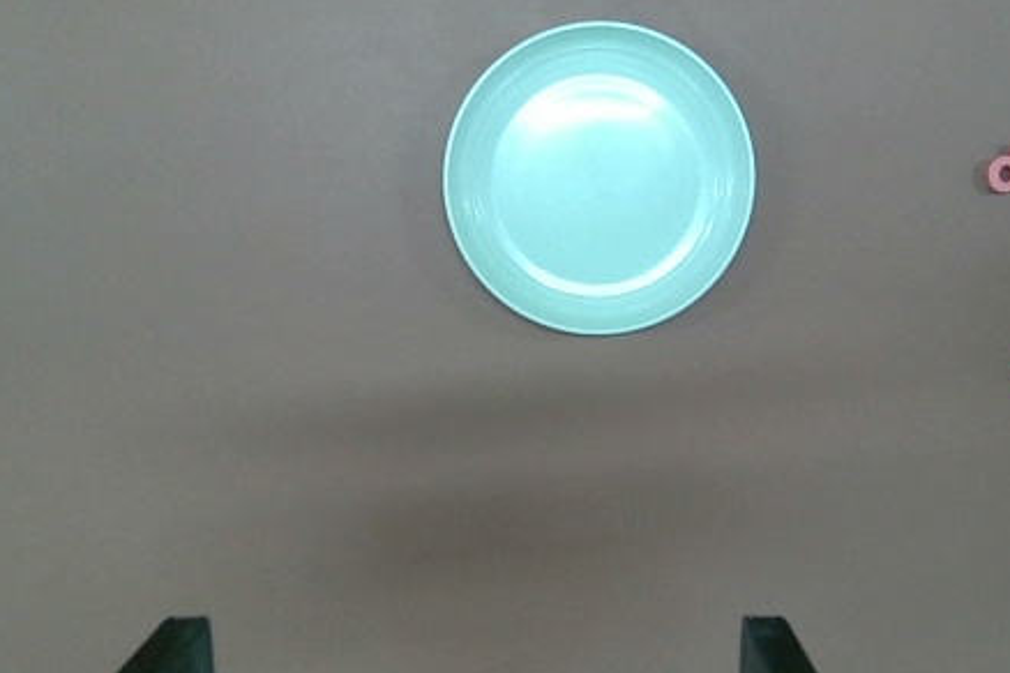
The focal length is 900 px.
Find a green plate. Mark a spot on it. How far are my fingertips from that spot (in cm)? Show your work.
Where the fingertips would meet: at (479, 636), depth ≈ 16.4 cm
Green plate: at (603, 148), depth ≈ 58.5 cm
Ahead = object depth - fingertip depth = 58.5 - 16.4 = 42.1 cm
Right of the fingertips ≈ 5.5 cm
Down from the fingertips ≈ -16.0 cm
Straight-line distance = sqrt(ahead^2 + right^2 + down^2) = sqrt(42.1^2 + 5.5^2 + (-16.0)^2) = 45.4 cm
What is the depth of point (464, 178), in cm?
57.0
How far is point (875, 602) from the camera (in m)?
0.631
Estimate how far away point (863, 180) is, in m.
0.596
